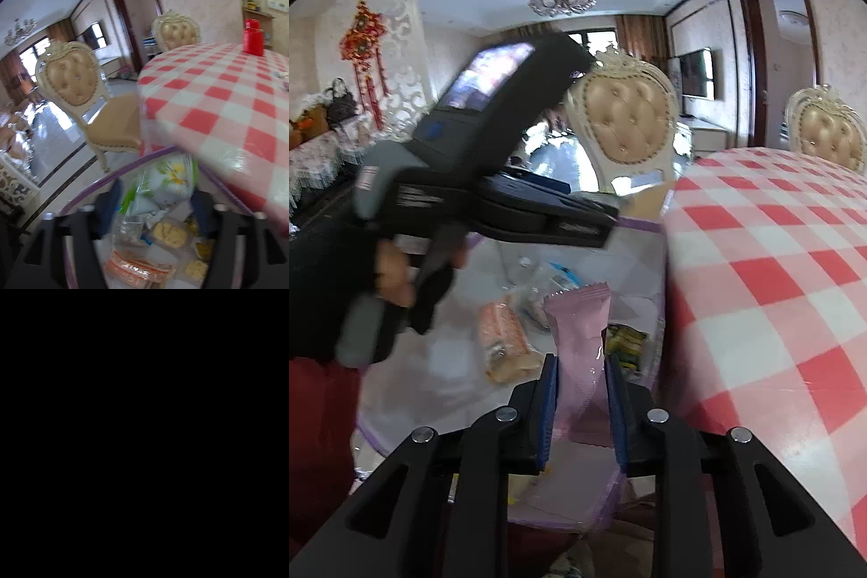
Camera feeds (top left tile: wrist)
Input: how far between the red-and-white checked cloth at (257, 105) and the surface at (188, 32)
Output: 133.3 centimeters
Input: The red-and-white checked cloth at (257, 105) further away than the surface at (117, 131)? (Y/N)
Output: N
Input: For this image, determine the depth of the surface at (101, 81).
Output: 98.9 centimeters
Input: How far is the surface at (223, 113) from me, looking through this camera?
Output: 22.1 centimeters
